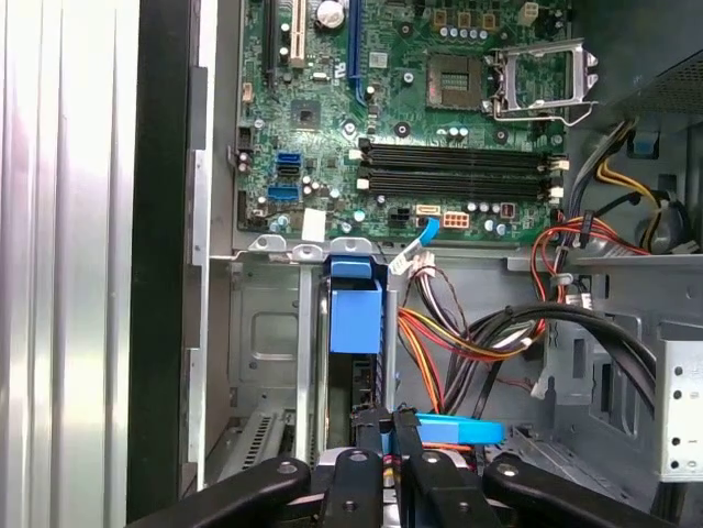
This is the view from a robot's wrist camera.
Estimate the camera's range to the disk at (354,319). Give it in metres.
Approximately 0.181m
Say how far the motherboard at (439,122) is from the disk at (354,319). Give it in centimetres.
Approximately 20.4cm
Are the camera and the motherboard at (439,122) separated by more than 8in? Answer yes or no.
Yes
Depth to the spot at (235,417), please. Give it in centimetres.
Approximately 32.8cm
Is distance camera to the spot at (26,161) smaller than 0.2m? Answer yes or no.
No
